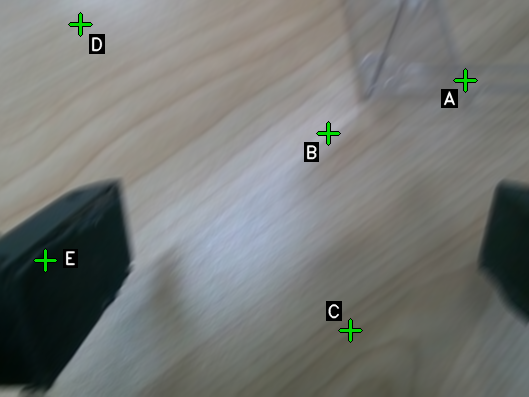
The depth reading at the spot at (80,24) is 6.2 inches.
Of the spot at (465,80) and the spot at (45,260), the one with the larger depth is the spot at (465,80).
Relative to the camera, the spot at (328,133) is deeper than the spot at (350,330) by 1.1 inches.
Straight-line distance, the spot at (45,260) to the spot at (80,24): 5.3 inches.
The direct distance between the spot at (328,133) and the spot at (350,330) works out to 2.7 inches.
